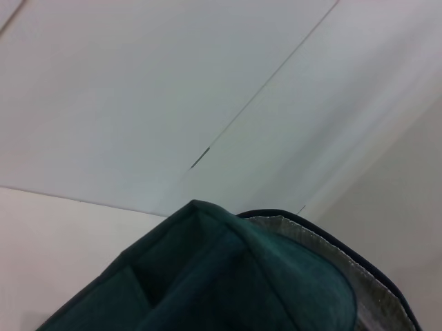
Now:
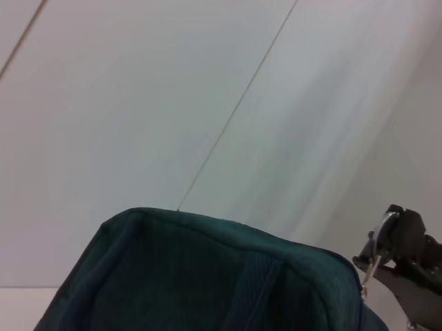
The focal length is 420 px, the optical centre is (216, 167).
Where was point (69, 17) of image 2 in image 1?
out of view
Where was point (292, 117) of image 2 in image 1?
[347, 74]
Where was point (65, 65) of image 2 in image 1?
out of view
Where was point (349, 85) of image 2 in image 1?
[415, 51]
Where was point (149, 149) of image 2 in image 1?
[193, 79]
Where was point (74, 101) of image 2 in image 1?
[126, 9]
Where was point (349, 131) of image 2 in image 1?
[399, 100]
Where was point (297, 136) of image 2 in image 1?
[346, 95]
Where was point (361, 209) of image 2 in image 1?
[387, 182]
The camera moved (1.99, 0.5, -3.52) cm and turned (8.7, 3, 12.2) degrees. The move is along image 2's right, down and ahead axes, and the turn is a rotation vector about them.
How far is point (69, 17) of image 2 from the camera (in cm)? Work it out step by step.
Match in image 1: out of view, so can't triangulate
Depth by eye ~ 38.3 cm
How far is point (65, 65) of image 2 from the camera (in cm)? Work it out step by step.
Match in image 1: out of view, so can't triangulate
Depth by eye ~ 40.1 cm
